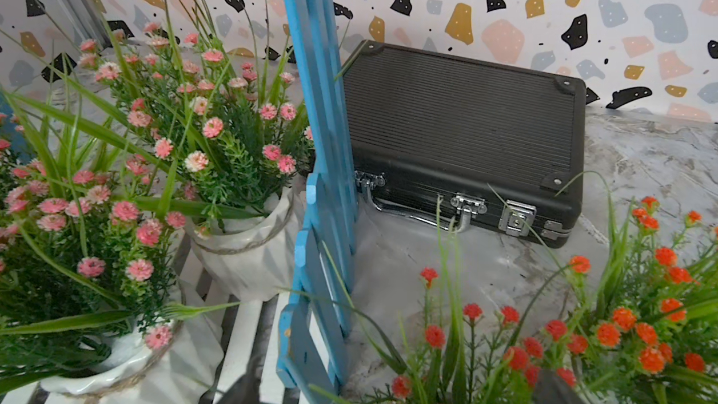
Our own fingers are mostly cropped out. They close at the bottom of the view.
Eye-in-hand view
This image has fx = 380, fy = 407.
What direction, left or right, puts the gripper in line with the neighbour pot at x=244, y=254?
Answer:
left
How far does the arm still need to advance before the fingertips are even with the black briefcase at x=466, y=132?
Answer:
31.4 cm
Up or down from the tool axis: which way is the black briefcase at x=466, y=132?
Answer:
down
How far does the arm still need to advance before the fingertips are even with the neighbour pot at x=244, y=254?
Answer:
16.5 cm
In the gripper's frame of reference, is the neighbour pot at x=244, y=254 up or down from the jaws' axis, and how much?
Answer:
down by 8.8 cm
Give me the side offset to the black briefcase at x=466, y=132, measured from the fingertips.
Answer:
right by 6.7 cm
